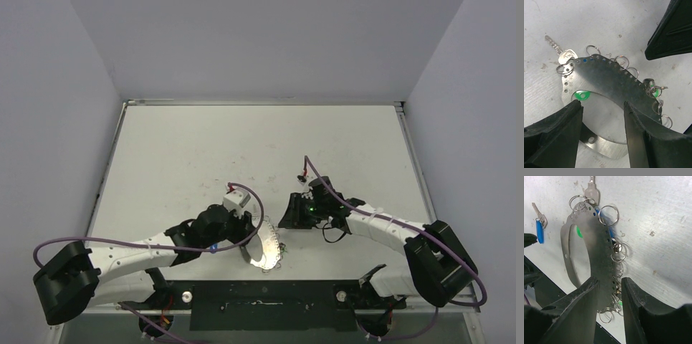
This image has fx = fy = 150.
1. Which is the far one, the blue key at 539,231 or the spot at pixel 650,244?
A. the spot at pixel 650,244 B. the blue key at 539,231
B
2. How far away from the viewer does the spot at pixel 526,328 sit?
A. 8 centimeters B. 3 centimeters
B
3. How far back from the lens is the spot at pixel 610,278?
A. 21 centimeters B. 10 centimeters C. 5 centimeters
A
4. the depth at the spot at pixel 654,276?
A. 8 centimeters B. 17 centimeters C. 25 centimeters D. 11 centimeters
B
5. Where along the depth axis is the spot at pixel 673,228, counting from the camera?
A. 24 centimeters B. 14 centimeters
B
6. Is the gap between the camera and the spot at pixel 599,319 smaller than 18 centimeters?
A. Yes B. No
B
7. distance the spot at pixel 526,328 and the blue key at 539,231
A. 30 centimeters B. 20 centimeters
A
